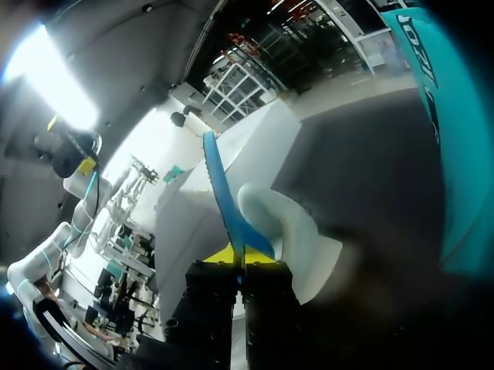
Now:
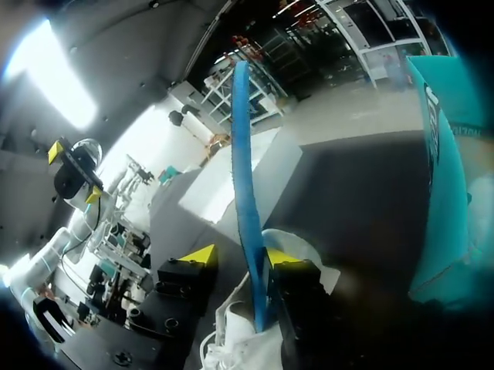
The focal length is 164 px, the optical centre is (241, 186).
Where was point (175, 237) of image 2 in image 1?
[177, 229]
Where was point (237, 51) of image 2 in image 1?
[235, 49]
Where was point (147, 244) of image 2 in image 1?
[153, 245]
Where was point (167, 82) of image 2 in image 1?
[167, 85]
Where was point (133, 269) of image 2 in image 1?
[140, 269]
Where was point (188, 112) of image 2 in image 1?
[190, 113]
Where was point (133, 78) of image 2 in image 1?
[133, 82]
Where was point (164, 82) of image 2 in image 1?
[164, 84]
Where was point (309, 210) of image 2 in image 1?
[311, 175]
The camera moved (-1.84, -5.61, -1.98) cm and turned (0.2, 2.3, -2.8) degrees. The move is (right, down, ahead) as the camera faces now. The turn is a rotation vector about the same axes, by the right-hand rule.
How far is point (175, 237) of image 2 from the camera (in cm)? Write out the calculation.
In image 1: (177, 229)
Lens distortion: too large to triangulate
Depth by eye ≈ 68.8 cm
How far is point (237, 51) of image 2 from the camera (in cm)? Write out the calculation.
In image 1: (235, 49)
Lens distortion: too large to triangulate
Depth by eye ≈ 239.9 cm
